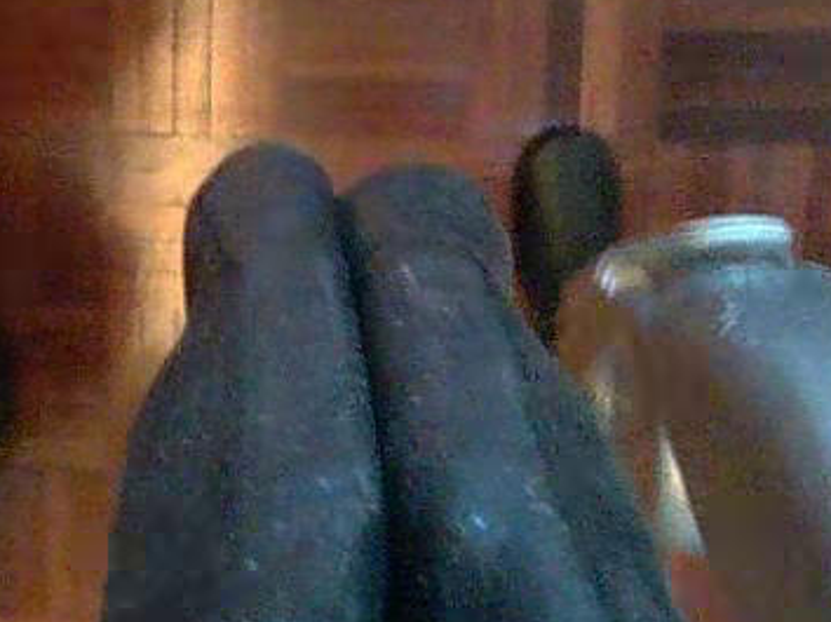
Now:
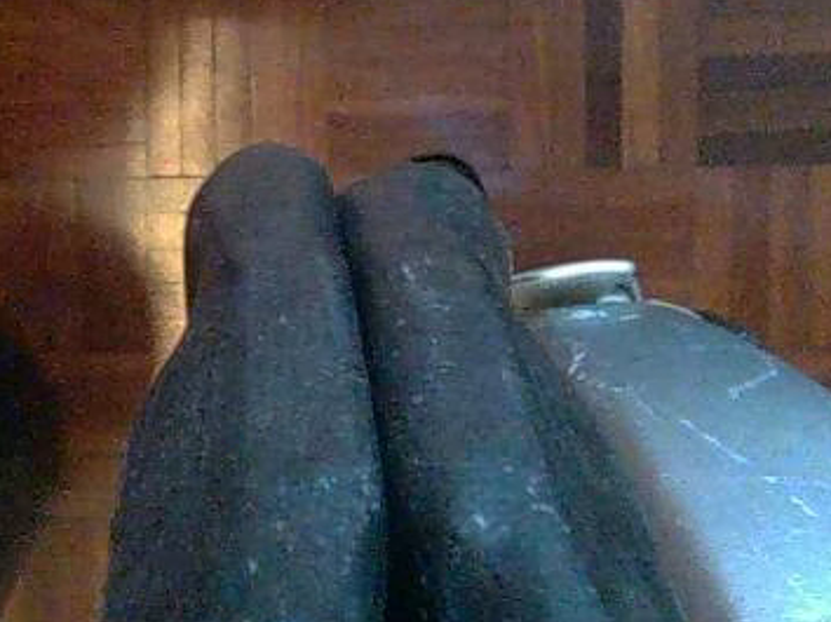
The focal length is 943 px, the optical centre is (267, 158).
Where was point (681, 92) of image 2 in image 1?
[644, 66]
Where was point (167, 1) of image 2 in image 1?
out of view
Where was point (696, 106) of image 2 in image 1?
[658, 81]
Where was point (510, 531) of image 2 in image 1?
on the gripper
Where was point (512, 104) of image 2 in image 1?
[473, 73]
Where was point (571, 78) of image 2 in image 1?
[533, 48]
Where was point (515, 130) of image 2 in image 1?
[475, 99]
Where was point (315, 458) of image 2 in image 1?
on the gripper
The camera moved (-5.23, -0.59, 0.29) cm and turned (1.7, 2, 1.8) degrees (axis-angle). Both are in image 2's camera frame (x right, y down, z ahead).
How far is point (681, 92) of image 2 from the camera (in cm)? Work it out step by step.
In image 1: (644, 66)
Lens distortion: small
With the camera's turn undone = (644, 66) rotated by (-1.7, -2, -1.8) degrees = (603, 84)
Parallax in x = 603 - 681 = -78 px
Pixels from centre = 603 - 267 = 336 px
Depth = (focal length * move right - pixels from centre * move ahead) / parallax = (943 * (-5.23) - 336 * 0.29) / (-78) = (-4931.89 - 97.44) / (-78) = -5029.33 / (-78) = 64.5 cm
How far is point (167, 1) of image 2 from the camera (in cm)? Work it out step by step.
In image 1: out of view, so can't triangulate
Depth by eye ~ 65.5 cm
